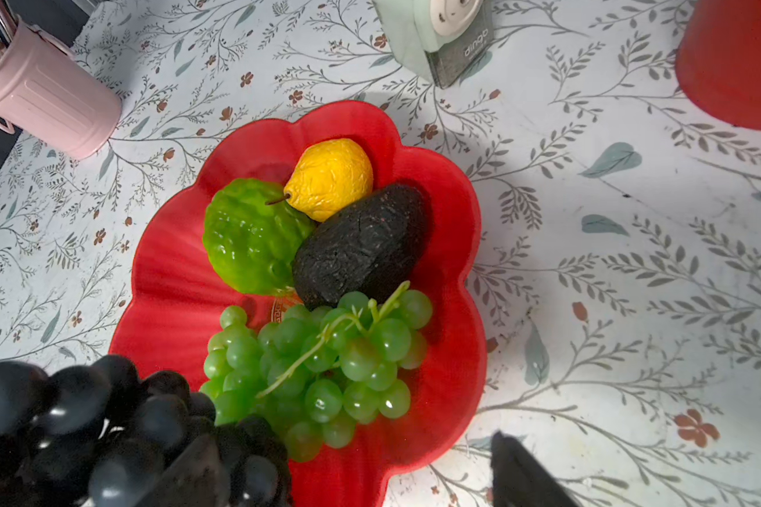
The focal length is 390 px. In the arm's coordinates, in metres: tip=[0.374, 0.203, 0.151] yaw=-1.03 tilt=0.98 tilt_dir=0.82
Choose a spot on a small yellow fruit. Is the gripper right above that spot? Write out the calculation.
Small yellow fruit: at (332, 176)
Spot straight below the gripper: (430, 452)
Error right in the picture ≈ -0.044 m
Error up in the picture ≈ 0.138 m
Picture right, in the arm's axes = (cos(yaw), sin(yaw)) = (cos(-1.03), sin(-1.03)) = (0.515, -0.857)
Picture up, in the arm's axes = (-sin(yaw), cos(yaw)) = (0.857, 0.515)
Move = error right * picture right + error up * picture up = -0.044 * (0.515, -0.857) + 0.138 * (0.857, 0.515) = (0.096, 0.109) m
New position = tip + move = (0.374, 0.203) + (0.096, 0.109) = (0.470, 0.312) m
Length of the move = sqrt(0.096^2 + 0.109^2) = 0.145 m
Lined up (within 0.02 m)? 0.145 >= 0.02, so no
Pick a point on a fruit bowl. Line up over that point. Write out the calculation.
Fruit bowl: at (181, 297)
Spot straight below the gripper: (430, 452)
Error right in the picture ≈ -0.183 m
Error up in the picture ≈ 0.096 m
Picture right, in the arm's axes = (cos(yaw), sin(yaw)) = (cos(-1.03), sin(-1.03)) = (0.515, -0.857)
Picture up, in the arm's axes = (-sin(yaw), cos(yaw)) = (0.857, 0.515)
Move = error right * picture right + error up * picture up = -0.183 * (0.515, -0.857) + 0.096 * (0.857, 0.515) = (-0.012, 0.206) m
New position = tip + move = (0.374, 0.203) + (-0.012, 0.206) = (0.362, 0.409) m
Length of the move = sqrt((-0.012)^2 + 0.206^2) = 0.206 m
Already lined up (within 0.02 m)? 0.206 >= 0.02, so no
